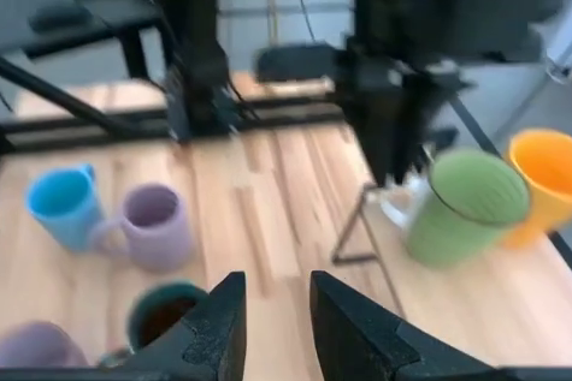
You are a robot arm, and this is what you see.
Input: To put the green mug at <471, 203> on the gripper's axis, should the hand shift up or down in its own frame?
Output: down
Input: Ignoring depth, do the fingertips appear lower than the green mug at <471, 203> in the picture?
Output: yes
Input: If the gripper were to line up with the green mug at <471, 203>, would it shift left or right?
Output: right
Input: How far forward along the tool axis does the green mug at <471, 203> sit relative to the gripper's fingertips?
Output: about 265mm
